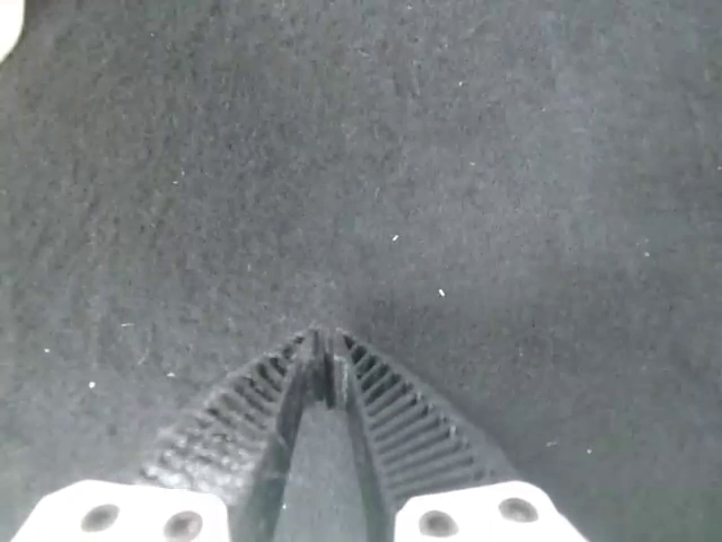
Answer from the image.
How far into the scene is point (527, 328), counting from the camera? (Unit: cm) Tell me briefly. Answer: 13.4 cm.
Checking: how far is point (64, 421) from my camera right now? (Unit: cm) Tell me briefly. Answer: I'd estimate 14.6 cm.
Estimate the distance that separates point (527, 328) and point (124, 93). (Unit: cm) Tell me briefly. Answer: It's about 13.0 cm.
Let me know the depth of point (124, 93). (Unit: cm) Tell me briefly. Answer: It's roughly 14.8 cm from the lens.
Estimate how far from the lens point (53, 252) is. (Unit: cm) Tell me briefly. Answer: That's 14.8 cm.
